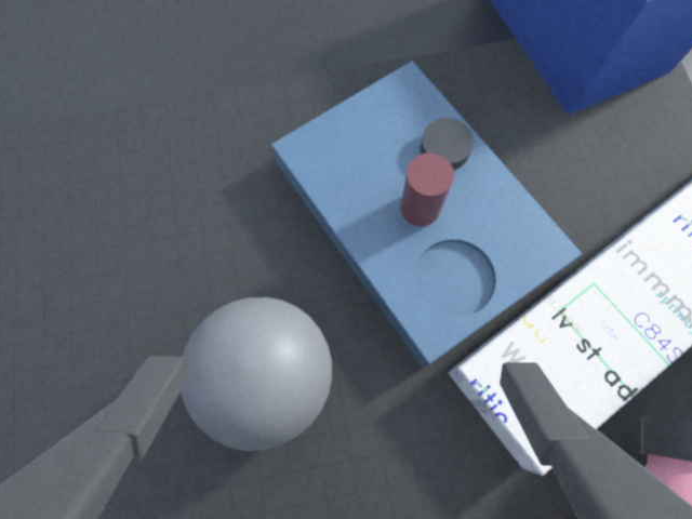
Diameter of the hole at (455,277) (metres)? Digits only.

0.034

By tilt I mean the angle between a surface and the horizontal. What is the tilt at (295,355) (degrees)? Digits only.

37

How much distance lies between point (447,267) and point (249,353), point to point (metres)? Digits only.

0.094

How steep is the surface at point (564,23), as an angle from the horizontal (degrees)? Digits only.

90

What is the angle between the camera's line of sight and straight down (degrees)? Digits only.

18

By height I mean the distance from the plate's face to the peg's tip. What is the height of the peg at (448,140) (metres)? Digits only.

0.008

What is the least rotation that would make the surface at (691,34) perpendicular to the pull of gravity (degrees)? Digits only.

90

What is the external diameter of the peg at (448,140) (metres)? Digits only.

0.023

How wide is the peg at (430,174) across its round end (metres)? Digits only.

0.018

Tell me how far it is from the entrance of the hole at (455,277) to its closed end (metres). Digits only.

0.004

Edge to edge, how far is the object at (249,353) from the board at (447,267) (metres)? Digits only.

0.029

